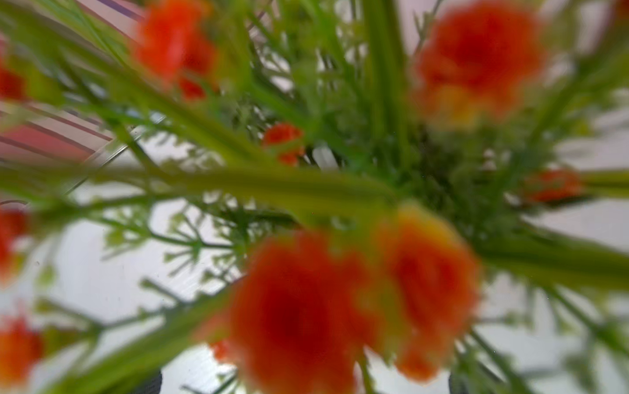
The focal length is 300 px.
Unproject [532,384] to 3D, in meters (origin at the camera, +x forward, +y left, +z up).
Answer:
(0.149, -0.107, -0.086)

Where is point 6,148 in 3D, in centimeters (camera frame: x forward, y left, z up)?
(20.8, 23.0, 3.4)

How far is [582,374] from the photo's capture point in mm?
148

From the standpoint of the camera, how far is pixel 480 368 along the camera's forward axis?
0.271 feet

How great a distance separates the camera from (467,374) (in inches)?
3.29

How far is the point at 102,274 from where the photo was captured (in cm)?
18.7

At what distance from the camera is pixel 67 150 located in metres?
0.232

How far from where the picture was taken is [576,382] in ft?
0.484

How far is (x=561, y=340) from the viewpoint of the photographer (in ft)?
0.501

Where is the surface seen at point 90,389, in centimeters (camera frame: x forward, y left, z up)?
(7.6, 6.1, -4.9)

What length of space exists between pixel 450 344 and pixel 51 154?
305 millimetres

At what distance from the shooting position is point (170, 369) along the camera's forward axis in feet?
0.561

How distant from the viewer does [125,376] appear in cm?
8.0
